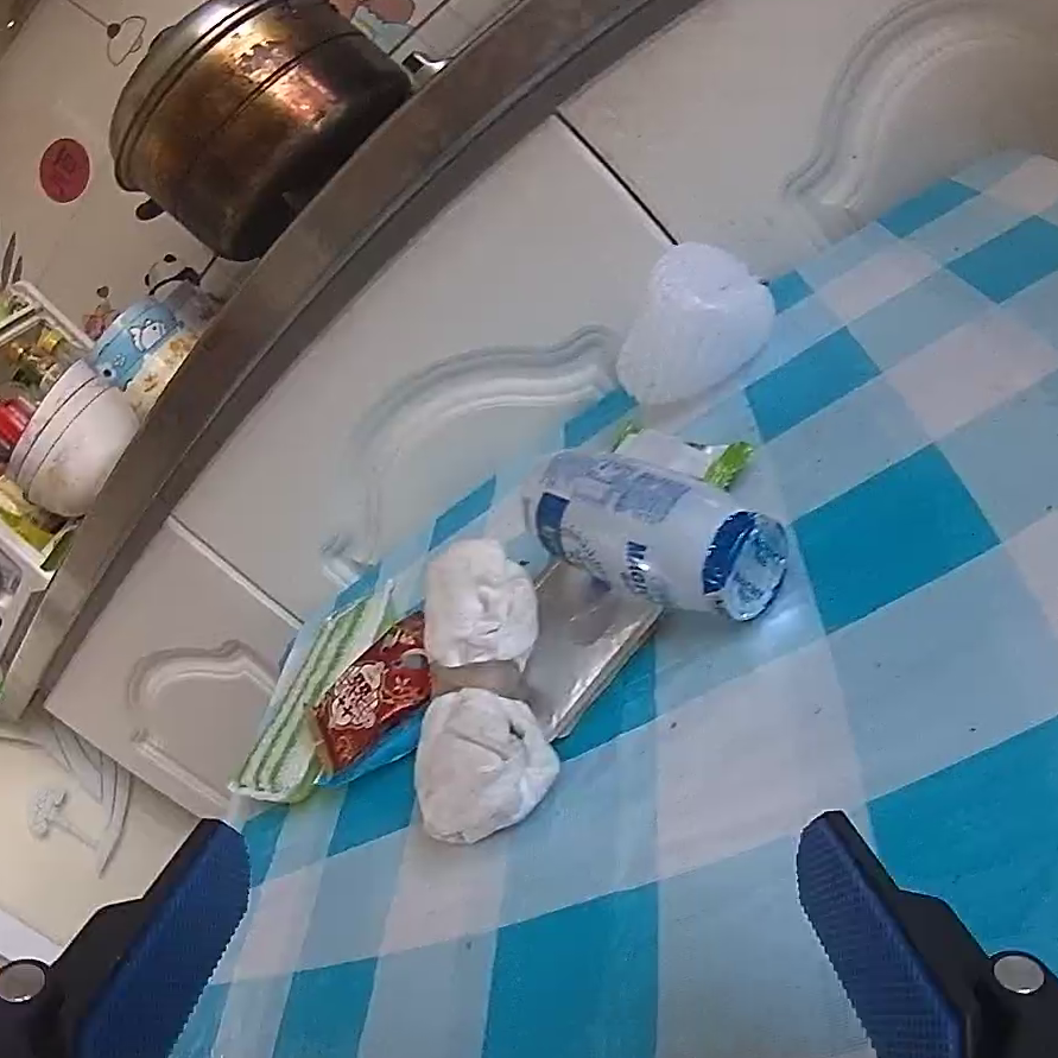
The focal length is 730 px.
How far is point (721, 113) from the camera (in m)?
0.314
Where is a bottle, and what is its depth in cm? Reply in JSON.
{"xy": [666, 539], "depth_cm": 20.8}
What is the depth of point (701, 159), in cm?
33.5
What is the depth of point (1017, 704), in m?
0.135
